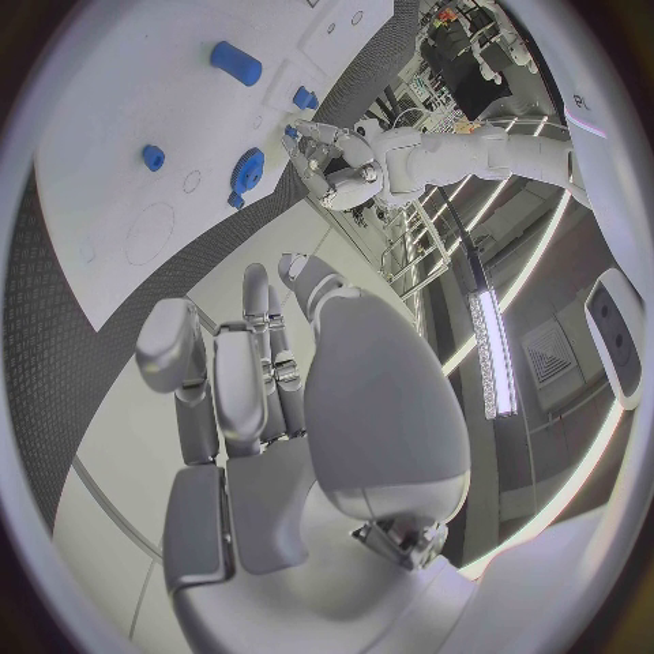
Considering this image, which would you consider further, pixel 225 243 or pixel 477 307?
pixel 477 307

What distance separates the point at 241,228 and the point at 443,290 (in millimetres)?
2835

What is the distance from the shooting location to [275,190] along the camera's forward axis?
39.8 centimetres

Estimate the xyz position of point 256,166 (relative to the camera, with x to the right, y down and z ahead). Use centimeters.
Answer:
(-9.3, -18.6, 22.0)

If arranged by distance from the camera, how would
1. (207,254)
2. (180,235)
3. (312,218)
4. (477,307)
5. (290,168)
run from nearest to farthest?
(180,235) → (207,254) → (290,168) → (477,307) → (312,218)

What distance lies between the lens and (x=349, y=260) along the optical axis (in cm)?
126.1

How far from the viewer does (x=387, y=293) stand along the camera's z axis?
1.330m

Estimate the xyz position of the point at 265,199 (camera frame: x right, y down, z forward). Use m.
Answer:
(-0.132, -0.241, 0.385)

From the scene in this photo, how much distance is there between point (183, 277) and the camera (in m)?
0.266

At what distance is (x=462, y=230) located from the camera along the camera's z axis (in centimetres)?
55.0

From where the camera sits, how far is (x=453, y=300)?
2.179m

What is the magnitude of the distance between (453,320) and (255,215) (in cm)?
256.6

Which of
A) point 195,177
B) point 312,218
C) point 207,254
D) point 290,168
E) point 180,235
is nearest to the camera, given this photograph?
point 195,177

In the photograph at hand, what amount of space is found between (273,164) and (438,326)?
2.647 metres

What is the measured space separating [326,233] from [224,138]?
113.9 cm

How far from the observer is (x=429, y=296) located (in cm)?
256.1

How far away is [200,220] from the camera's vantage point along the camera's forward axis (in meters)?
0.213

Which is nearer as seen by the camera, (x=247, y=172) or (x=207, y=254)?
(x=247, y=172)

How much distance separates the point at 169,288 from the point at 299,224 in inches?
40.65

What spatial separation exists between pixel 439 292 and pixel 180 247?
299.6 cm

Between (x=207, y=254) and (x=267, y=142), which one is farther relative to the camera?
(x=207, y=254)

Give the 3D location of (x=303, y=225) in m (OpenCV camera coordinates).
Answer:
(-0.118, -0.539, 1.153)

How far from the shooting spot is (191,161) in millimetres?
129
